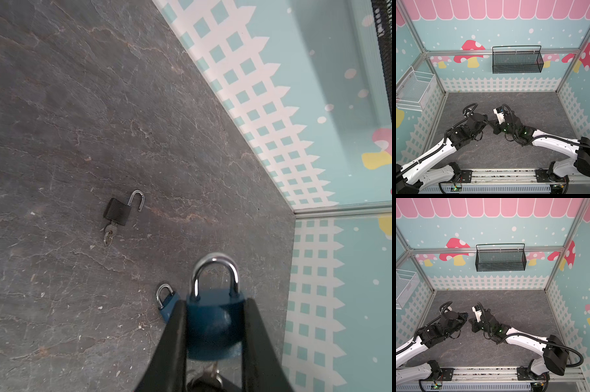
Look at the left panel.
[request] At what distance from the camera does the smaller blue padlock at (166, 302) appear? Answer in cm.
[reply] 36.9 cm
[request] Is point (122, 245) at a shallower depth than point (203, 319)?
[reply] no
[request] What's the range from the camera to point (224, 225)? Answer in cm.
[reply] 51.8 cm
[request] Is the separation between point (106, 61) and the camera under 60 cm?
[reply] yes
